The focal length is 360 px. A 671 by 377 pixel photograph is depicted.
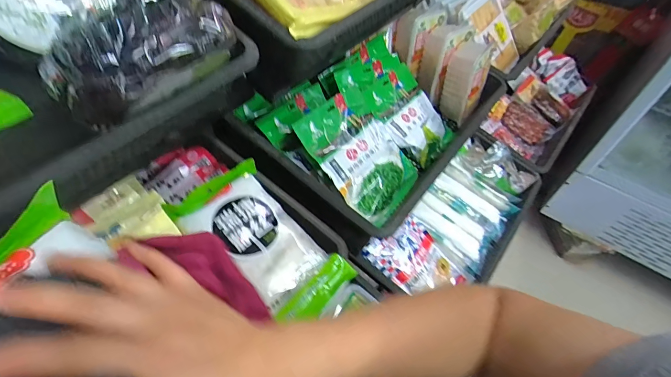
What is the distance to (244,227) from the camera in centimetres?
51.5

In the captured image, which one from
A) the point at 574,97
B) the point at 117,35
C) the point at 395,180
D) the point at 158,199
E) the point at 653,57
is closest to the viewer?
the point at 117,35

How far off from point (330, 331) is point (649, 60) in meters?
1.323

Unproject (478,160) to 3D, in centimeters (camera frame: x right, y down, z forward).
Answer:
(41.6, -8.1, 106.1)

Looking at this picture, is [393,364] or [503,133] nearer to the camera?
[393,364]

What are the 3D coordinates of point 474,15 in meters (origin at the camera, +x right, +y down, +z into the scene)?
(0.368, -0.459, 0.961)

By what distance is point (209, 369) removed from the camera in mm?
209

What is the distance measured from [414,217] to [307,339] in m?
0.646

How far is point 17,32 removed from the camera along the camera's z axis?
404 millimetres

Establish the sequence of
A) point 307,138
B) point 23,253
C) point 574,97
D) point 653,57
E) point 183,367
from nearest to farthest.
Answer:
point 183,367 < point 23,253 < point 307,138 < point 653,57 < point 574,97

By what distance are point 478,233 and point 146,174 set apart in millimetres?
780

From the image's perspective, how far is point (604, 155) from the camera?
4.429ft

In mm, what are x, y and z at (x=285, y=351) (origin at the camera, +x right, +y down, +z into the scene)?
(-33, 107, 239)

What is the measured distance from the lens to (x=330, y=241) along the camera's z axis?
0.578m

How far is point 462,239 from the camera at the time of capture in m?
0.922

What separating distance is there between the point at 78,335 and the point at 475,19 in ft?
3.474

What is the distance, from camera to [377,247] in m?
0.812

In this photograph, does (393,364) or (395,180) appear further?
(395,180)

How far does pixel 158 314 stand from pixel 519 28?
3.835 feet

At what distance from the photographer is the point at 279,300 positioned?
0.489 meters

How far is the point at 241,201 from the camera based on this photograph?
0.536m

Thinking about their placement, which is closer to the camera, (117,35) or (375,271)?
(117,35)

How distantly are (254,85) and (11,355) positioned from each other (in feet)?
1.454
